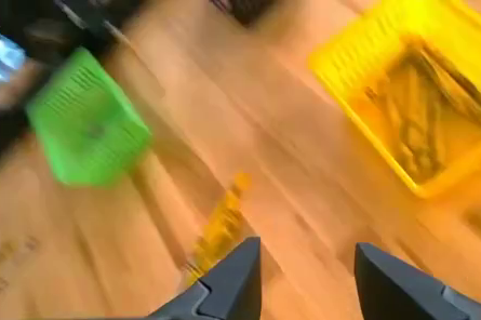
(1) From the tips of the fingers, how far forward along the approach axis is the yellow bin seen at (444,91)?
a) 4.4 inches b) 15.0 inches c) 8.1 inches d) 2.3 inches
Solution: c) 8.1 inches
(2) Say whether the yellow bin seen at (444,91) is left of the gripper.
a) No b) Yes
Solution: a) No
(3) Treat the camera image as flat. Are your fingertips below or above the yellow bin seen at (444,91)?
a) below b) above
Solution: a) below
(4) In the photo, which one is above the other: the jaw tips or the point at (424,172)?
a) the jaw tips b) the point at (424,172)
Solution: b) the point at (424,172)
